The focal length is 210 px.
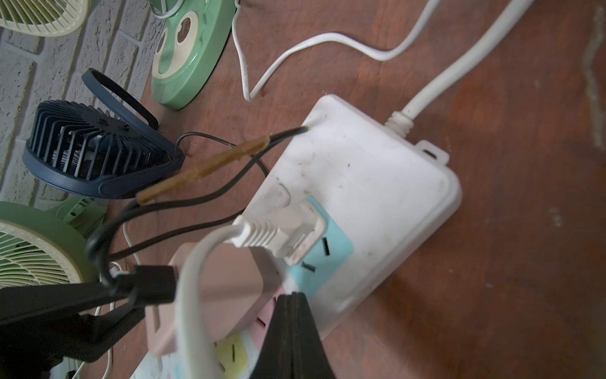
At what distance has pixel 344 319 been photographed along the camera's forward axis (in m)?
0.117

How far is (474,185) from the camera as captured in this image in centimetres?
9.1

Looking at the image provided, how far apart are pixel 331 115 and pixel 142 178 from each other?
0.250 meters

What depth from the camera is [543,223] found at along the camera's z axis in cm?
7.7

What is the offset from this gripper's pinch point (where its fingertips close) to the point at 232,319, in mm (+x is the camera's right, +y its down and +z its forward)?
(-30, 7, 4)

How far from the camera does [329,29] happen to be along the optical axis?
156 mm

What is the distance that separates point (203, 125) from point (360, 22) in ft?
0.644

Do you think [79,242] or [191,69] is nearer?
[191,69]

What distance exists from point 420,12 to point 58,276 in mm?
574

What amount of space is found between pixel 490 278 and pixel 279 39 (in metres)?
0.212

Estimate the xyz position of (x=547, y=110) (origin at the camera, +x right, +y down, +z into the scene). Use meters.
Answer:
(0.096, -0.027, 0.081)

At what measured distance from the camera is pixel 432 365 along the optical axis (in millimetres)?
90

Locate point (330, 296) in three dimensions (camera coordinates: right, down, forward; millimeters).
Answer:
(16, 45, 94)

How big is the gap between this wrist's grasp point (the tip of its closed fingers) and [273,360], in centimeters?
3.5

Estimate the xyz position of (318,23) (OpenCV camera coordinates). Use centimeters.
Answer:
(1.8, -11.8, 16.4)

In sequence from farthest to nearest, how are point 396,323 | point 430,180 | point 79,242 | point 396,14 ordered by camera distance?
point 79,242
point 396,14
point 396,323
point 430,180

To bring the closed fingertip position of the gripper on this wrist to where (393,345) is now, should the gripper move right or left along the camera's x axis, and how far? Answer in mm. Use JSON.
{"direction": "right", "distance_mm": 46}

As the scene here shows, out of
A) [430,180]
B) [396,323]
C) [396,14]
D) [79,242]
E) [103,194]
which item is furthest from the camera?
[79,242]

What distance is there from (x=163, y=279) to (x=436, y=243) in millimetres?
116

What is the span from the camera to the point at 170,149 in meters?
0.260

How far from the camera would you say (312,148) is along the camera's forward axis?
11.4 cm

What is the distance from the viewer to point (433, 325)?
0.092 meters

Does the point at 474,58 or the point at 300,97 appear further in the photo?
the point at 300,97

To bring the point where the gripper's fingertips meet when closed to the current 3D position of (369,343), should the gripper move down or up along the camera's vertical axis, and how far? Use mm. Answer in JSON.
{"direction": "down", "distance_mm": 23}

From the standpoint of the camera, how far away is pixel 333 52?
0.150 meters

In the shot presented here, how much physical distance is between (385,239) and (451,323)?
0.148 ft
